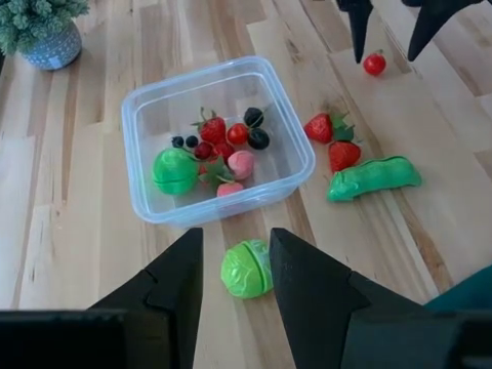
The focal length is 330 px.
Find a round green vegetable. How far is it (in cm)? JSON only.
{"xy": [246, 269], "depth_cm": 28.9}
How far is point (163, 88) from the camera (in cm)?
37.5
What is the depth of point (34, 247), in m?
0.38
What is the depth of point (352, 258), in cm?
31.3
